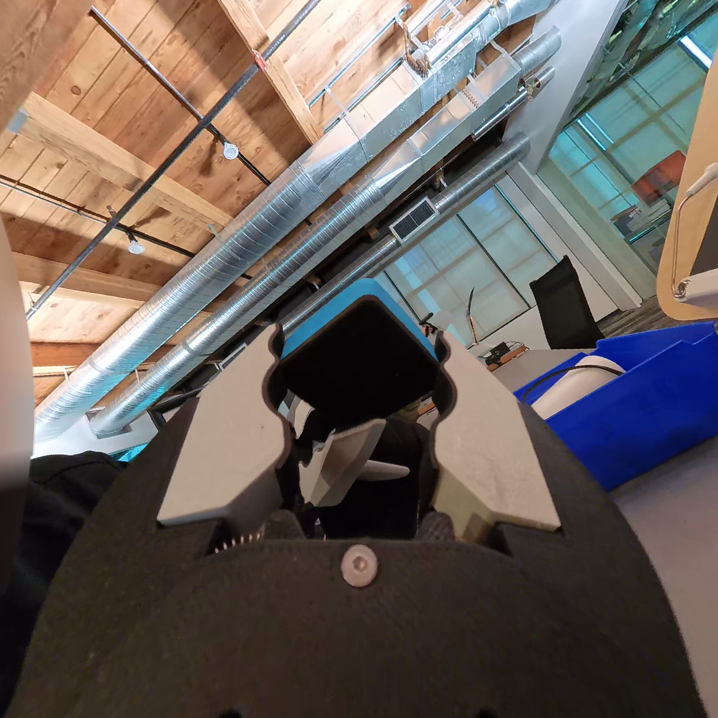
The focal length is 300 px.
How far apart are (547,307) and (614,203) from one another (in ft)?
13.100

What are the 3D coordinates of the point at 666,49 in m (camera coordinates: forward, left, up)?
(3.912, -3.999, 4.024)

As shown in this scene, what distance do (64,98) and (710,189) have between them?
3.003m

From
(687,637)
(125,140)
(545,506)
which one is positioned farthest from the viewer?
(125,140)

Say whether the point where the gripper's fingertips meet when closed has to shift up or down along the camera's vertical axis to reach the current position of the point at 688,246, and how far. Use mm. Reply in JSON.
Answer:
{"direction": "up", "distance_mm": 64}

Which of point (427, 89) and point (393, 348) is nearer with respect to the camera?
point (393, 348)

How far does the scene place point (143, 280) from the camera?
3431 mm

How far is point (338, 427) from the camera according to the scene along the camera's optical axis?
14.0 cm

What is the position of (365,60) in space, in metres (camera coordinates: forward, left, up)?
(2.686, -0.055, 2.659)

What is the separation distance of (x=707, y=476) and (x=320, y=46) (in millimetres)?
3392

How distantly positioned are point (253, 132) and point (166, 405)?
2877 millimetres

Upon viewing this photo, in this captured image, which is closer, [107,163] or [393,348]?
[393,348]

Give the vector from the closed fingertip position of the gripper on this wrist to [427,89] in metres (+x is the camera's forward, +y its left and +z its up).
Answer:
(2.370, -0.571, 2.244)

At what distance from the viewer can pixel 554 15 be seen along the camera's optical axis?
2.792m

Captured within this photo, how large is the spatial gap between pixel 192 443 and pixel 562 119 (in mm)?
4998

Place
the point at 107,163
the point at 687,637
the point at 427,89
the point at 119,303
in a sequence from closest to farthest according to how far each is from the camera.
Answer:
the point at 687,637, the point at 107,163, the point at 427,89, the point at 119,303

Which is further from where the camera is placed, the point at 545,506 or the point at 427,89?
the point at 427,89

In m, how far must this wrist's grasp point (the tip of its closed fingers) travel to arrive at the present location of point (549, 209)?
5.612

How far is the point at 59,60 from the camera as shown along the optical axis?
1.701m

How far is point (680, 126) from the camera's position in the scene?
3842 mm

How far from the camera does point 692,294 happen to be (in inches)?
6.70

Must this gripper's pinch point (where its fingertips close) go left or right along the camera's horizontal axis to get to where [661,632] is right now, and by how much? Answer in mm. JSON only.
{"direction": "right", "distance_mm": 46}

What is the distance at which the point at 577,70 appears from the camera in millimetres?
2937

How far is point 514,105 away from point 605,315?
10.142 feet

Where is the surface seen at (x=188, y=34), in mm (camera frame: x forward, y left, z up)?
(1899, 1076, 2043)

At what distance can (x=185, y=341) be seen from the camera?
3.970 metres

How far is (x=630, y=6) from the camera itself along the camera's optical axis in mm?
2901
